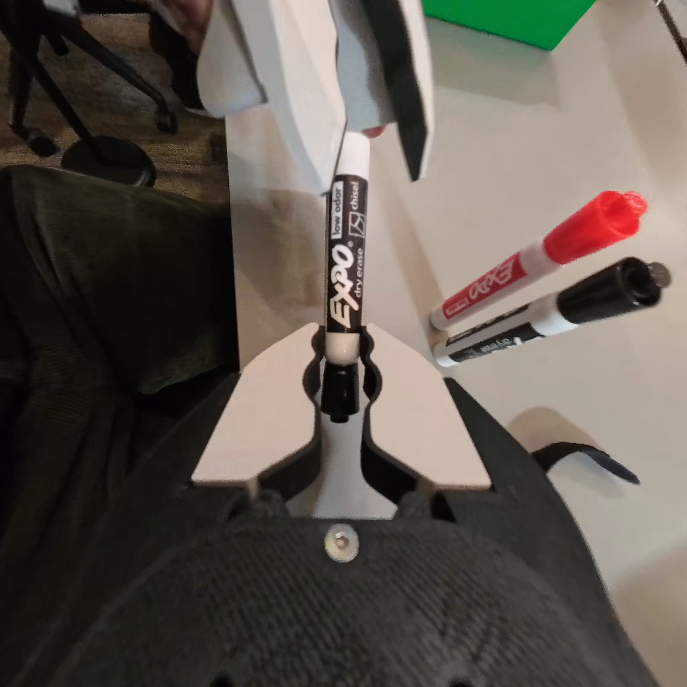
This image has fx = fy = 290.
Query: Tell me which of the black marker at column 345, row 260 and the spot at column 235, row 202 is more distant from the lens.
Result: the spot at column 235, row 202
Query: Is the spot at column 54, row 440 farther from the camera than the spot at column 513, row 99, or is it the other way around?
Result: the spot at column 513, row 99
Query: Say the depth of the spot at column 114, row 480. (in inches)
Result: 8.3 inches
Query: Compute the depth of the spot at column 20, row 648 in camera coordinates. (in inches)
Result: 6.4 inches
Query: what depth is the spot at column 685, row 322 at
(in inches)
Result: 10.4 inches
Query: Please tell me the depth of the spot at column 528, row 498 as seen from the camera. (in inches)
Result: 2.4 inches
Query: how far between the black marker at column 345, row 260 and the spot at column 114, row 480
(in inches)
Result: 9.2 inches
